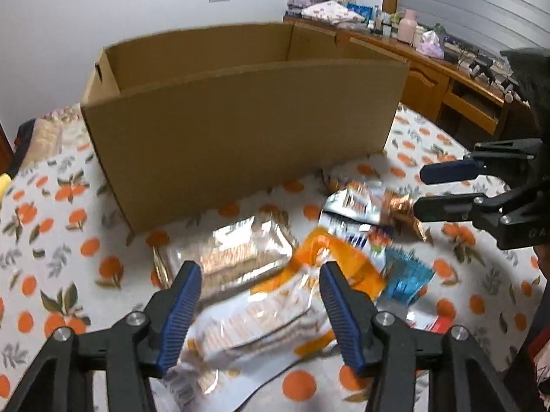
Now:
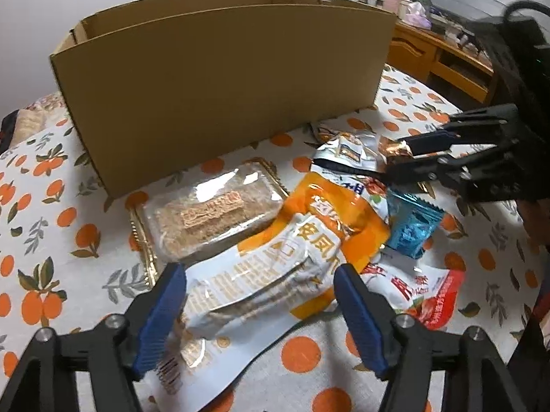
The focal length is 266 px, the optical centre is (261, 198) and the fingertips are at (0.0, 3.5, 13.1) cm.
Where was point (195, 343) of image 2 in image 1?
[210, 373]
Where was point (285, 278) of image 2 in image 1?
[290, 324]
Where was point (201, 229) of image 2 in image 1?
[218, 275]
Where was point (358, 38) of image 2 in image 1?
[371, 91]
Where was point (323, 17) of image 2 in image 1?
[337, 73]
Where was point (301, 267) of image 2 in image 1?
[304, 315]
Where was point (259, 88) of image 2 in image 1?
[276, 141]
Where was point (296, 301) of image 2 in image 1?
[298, 342]
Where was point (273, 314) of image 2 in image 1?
[277, 352]
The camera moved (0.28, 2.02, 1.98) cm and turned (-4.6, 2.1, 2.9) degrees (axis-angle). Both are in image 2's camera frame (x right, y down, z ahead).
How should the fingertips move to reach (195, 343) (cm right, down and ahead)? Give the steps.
Same point in image 1: (210, 373)
Lens distortion: large, but it has little effect on this depth
With the camera's turn undone = (210, 373) rotated by (4.6, -2.1, -2.9) degrees = (211, 347)
Parallax in x = 211 - 195 = 16 px
Pixels from centre = 211 - 261 = -50 px
Depth = (focal length * move right - pixels from centre * move ahead) / parallax = (266 * 0.28 - (-50) * 1.98) / 16 = (74.48 - (-99)) / 16 = 173.48 / 16 = 10.8 cm
Right of the camera ≈ -3.1 cm
Down from the camera ≈ 6.7 cm
From the fingertips = (right, down, depth) - fingertips = (-3.1, 6.7, 10.8) - (0.0, 3.5, 13.1) = (-3.1, 3.2, -2.3) cm
Would the fingertips close on that exact spot? no
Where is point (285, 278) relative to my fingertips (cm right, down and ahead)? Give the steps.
Same point in image 1: (290, 324)
Lens distortion: too large to triangulate
Depth ≈ 12.5 cm
Right of the camera ≈ 1.2 cm
Down from the camera ≈ 3.9 cm
From the fingertips = (right, down, depth) - fingertips = (1.2, 3.9, 12.5) - (0.0, 3.5, 13.1) = (1.2, 0.4, -0.6) cm
Would the fingertips close on that exact spot? yes
